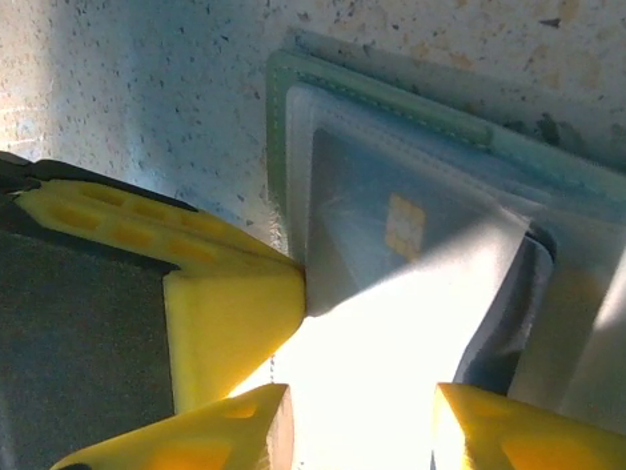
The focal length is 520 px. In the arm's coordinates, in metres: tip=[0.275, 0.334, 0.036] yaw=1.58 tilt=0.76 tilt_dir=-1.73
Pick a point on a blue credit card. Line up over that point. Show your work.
Blue credit card: pixel (381, 211)
Where the gripper would land: (427, 361)
Gap right in the picture ~ -0.012 m
Gap up in the picture ~ 0.030 m
Picture right, in the arm's axes = (cos(yaw), sin(yaw)) = (cos(1.58), sin(1.58)) = (-0.009, 1.000)
Picture up, in the arm's axes = (-sin(yaw), cos(yaw)) = (-1.000, -0.009)
Move = gap right * picture right + gap up * picture up = -0.012 * (-0.009, 1.000) + 0.030 * (-1.000, -0.009) = (-0.030, -0.012) m
New position = tip + move = (0.275, 0.334) + (-0.030, -0.012) = (0.245, 0.322) m
Length of the move = sqrt((-0.030)**2 + (-0.012)**2) = 0.032 m
Already lined up (within 0.02 m)? 0.032 >= 0.02, so no
